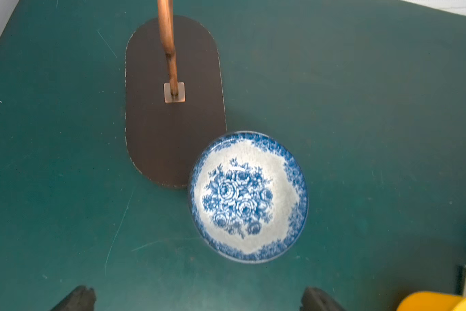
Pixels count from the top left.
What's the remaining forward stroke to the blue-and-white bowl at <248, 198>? 158 mm
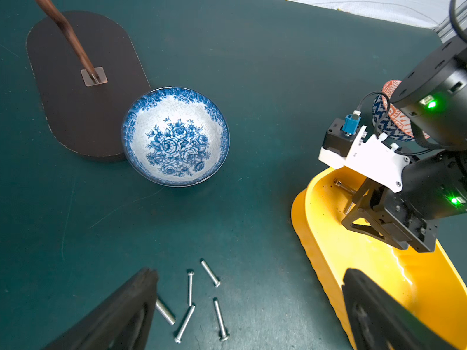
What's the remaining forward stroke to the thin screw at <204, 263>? 100 mm
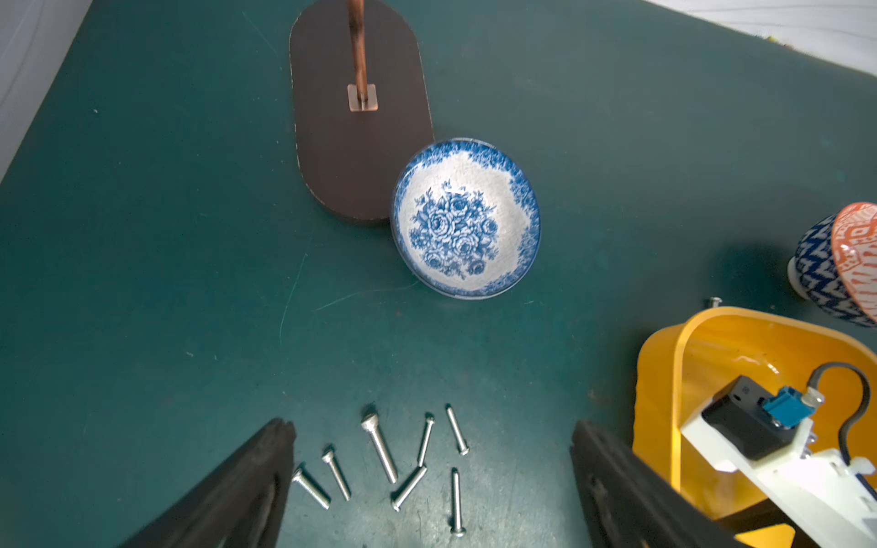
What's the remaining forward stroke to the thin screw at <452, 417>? 105 mm
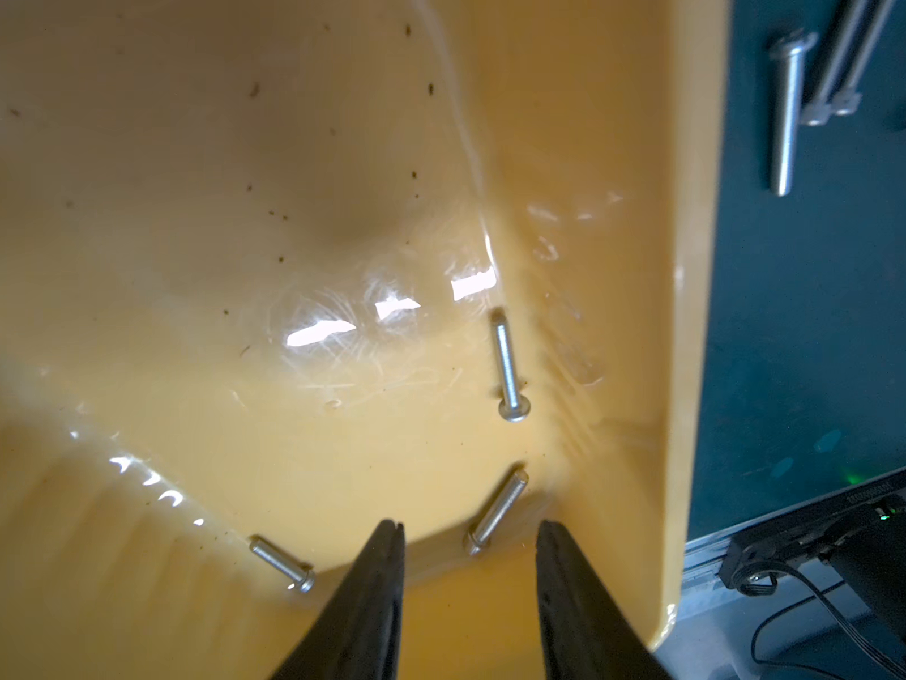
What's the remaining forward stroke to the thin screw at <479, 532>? 58 mm
